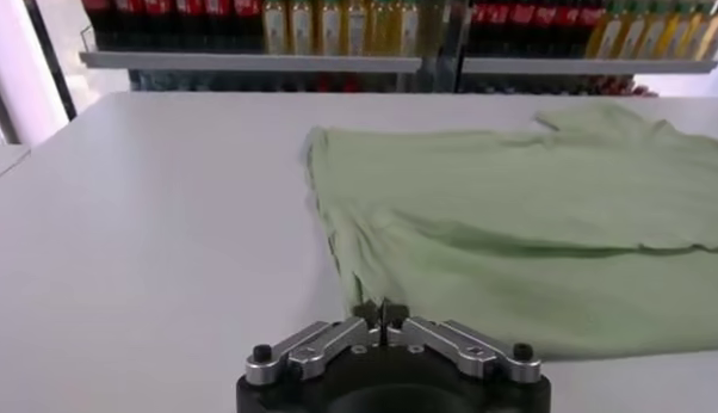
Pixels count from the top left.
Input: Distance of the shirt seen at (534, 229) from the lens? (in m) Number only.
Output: 0.349
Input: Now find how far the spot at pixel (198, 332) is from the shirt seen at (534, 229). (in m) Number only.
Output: 0.285
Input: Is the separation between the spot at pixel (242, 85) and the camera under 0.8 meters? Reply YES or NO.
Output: NO.
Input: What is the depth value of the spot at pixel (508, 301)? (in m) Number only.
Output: 0.281
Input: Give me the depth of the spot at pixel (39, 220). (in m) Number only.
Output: 0.316
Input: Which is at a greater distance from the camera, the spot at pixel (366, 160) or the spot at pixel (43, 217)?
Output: spot at pixel (366, 160)
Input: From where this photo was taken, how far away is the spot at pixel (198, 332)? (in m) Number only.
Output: 0.239
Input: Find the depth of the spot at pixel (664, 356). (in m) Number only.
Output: 0.248
